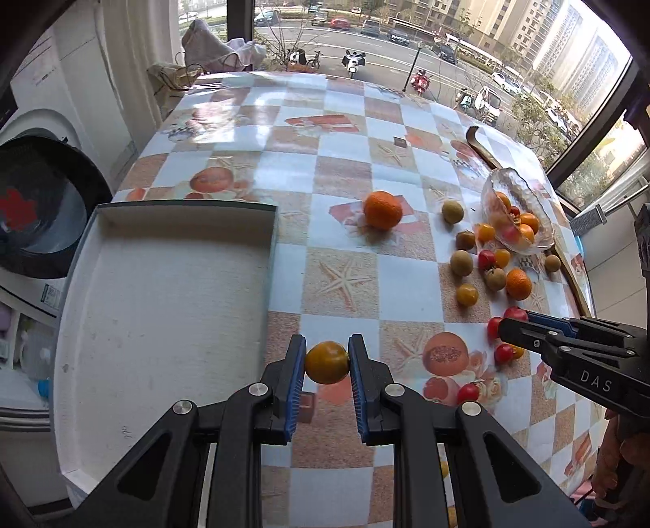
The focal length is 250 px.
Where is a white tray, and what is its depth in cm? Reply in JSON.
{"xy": [163, 318], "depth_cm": 17.9}
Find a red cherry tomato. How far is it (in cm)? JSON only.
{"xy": [492, 325], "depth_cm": 21.0}
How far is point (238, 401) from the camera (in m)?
0.066
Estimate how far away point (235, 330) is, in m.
0.187
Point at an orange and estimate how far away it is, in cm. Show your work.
Pixel: (382, 209)
Opposite edges: (365, 201), (400, 219)
Size in pixels = sqrt((400 - 365)^2 + (219 - 201)^2) = 39 px
Physical size: about 3.8 cm
Depth = focal length * physical size / size in pixels = 250 * 3.8 / 39 = 24.4 cm
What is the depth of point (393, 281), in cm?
22.7
